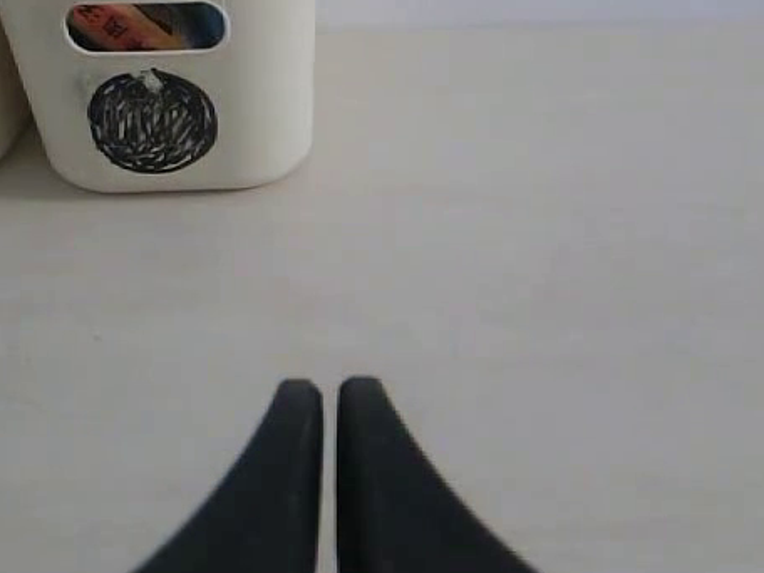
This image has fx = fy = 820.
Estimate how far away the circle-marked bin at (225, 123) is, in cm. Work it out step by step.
Actual size ≈ 15.8 cm
Edge pixels: (2, 20), (314, 20)
Apparent size = 314 − 2 = 312 px
Depth = focal length × actual size / apparent size = 820 × 15.8 / 312 = 41.5 cm
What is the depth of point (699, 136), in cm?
52.1
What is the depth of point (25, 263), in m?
0.430
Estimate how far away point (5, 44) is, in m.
0.488
